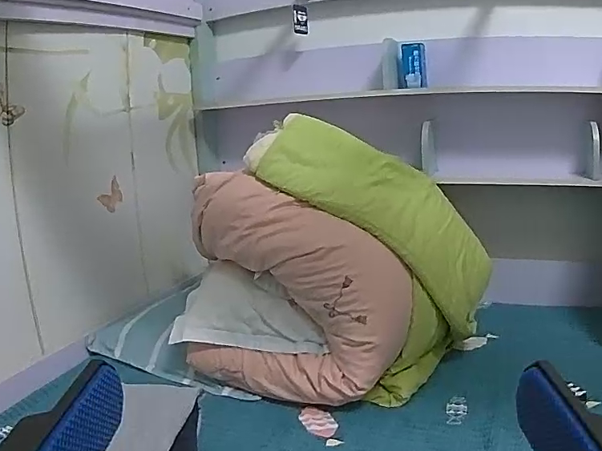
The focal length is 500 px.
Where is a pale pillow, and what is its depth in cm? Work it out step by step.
Location: (238, 311)
Endpoints: (248, 348), (255, 274)
Apparent size = √((255 − 248)² + (348 − 274)²) = 74 px
Actual size ≈ 16.3 cm
Depth = focal length × actual size / apparent size = 500 × 16.3 / 74 = 110.1 cm
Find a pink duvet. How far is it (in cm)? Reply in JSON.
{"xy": [327, 263], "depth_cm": 96.4}
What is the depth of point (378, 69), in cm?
139.4
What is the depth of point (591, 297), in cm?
130.0
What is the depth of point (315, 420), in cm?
94.0
